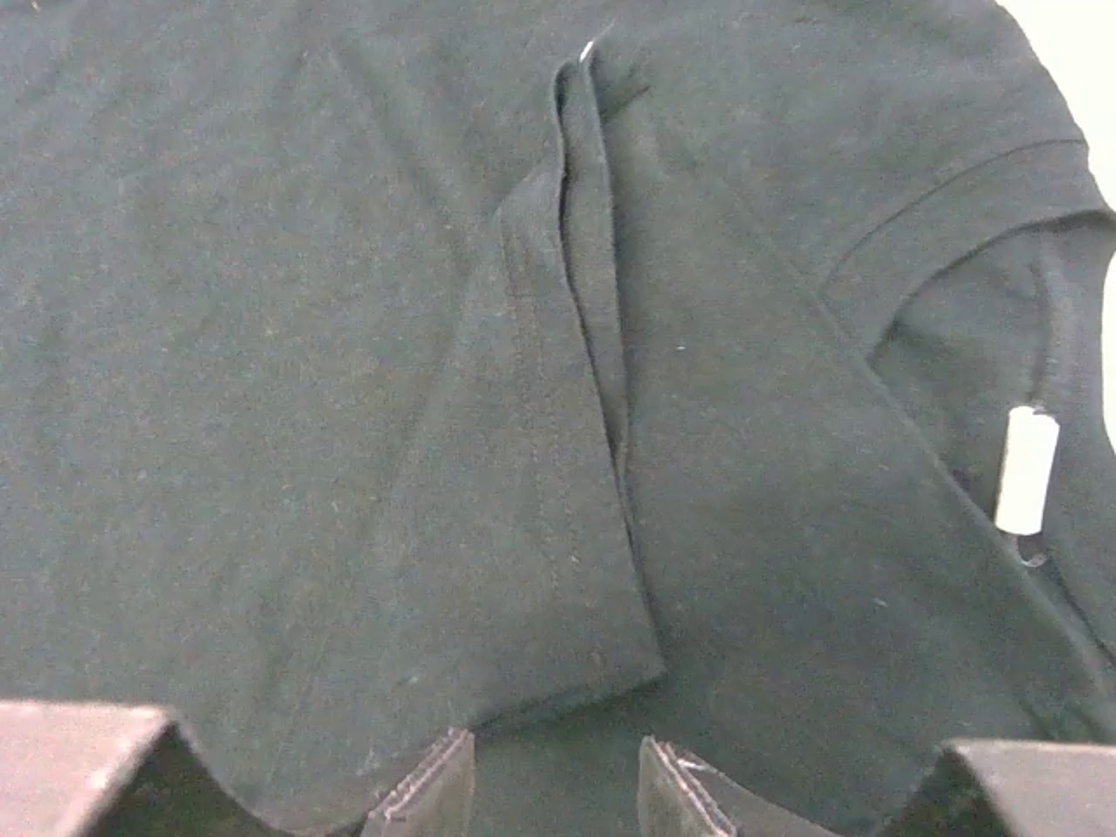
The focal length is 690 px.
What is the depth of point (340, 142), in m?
0.200
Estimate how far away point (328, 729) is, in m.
0.178
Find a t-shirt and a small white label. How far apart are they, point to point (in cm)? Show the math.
T-shirt: at (497, 367), depth ≈ 18.3 cm
Small white label: at (1033, 431), depth ≈ 17.2 cm
Difference in the image plane ≈ 13.7 cm
Depth difference = 18.3 - 17.2 = 1.1 cm
Distance = √(difference in the image plane² + depth difference²) = √(13.7² + 1.1²) = 13.7 cm
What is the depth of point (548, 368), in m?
0.183
